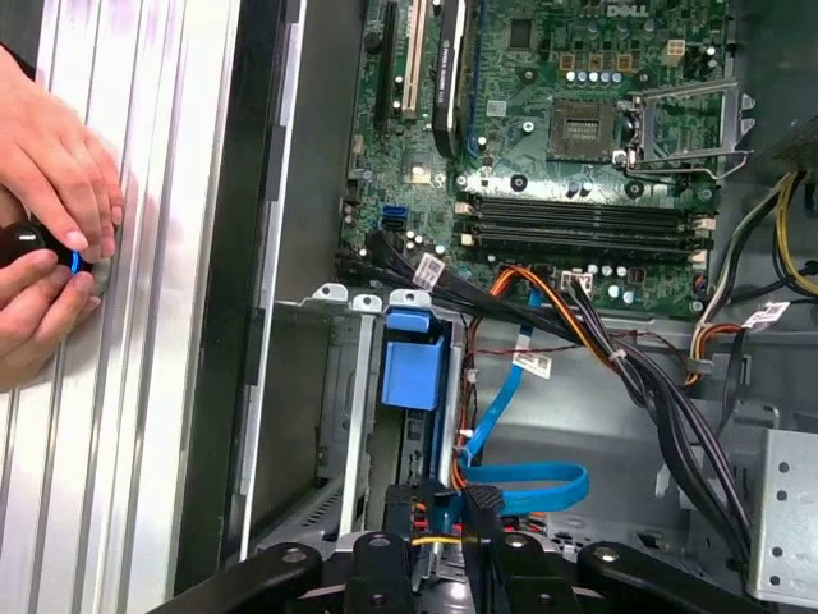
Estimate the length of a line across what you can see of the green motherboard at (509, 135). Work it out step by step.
Actual size ≈ 24.4 cm
Endpoints: (355, 117), (723, 161)
Size in pixels = √((723 - 355)² + (161 - 117)²) = 371 px
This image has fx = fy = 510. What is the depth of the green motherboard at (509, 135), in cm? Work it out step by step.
Depth = focal length · actual size / size in pixels = 510 · 24.4 / 371 = 33.5 cm
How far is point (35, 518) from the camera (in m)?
0.41
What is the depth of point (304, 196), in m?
0.28
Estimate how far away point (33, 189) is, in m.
0.35
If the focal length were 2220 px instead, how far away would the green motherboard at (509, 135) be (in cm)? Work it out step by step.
Depth = focal length · actual size / size in pixels = 2220 · 24.4 / 371 = 146.0 cm
